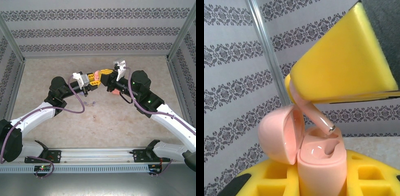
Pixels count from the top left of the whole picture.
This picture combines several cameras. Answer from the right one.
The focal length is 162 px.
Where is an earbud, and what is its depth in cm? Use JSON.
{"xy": [313, 112], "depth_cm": 7.4}
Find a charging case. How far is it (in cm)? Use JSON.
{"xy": [319, 165], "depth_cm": 5.7}
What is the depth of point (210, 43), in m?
0.541
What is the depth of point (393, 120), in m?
0.687
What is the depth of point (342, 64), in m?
0.061
